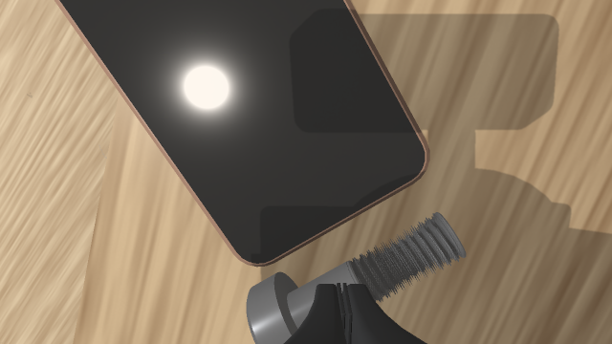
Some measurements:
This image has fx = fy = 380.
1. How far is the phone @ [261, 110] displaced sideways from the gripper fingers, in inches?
0.9 in left
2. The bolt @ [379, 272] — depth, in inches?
4.4 in
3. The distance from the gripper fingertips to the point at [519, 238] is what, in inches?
2.8 in
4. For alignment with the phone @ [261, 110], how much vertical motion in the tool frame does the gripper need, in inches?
2.0 in up
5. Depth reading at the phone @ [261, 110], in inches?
4.4 in
